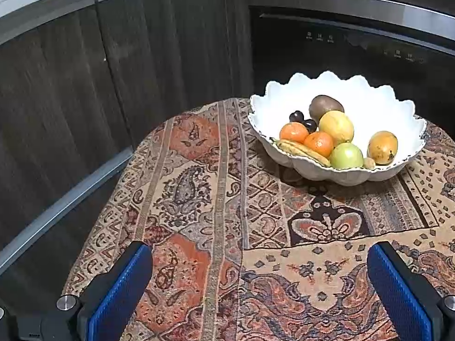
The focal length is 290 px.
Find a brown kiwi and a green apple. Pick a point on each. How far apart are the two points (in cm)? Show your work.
Brown kiwi: pixel (326, 106), depth: about 47.2 cm
Green apple: pixel (346, 156), depth: about 38.2 cm
Difference in the image plane: about 8.9 cm
Depth difference = 47.2 - 38.2 = 9.0 cm
Distance = sqrt(difference in the image plane^2 + depth difference^2) = sqrt(8.9^2 + 9.0^2) = 12.7 cm
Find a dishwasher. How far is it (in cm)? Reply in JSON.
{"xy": [365, 49], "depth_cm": 58.3}
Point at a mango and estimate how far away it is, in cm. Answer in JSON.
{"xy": [383, 147], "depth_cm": 39.8}
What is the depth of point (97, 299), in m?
0.070
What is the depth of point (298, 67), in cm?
71.2
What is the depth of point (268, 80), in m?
0.784
